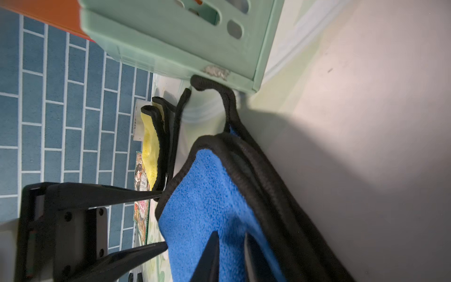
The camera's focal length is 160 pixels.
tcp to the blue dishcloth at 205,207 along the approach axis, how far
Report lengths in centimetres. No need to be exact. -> 2
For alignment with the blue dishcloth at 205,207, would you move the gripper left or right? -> left
